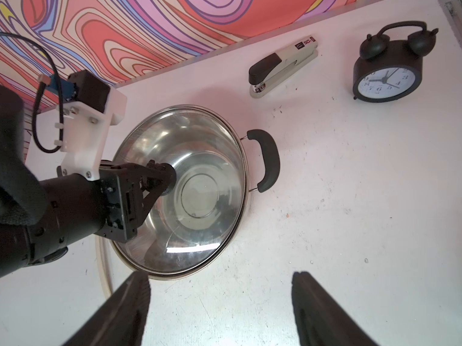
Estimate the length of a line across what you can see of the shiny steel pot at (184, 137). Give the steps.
Real size ≈ 25.7 cm
Edge pixels: (123, 260), (228, 124)
Size in the image = √((228 − 123)² + (260 − 124)²) = 172 px
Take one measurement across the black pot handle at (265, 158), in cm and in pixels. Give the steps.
Real size ≈ 8.0 cm
Edge pixels: (259, 129), (271, 187)
Size in the image = √((271 − 259)² + (187 − 129)²) = 59 px
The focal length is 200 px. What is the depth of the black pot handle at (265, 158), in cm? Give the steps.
Depth = focal length × real size ÷ size in the image = 200 × 8.0 ÷ 59 = 27.1 cm
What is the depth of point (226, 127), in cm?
32.1
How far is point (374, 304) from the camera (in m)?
0.295
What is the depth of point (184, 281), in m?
0.394
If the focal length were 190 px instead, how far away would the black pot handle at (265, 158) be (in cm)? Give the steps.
Depth = focal length × real size ÷ size in the image = 190 × 8.0 ÷ 59 = 25.8 cm
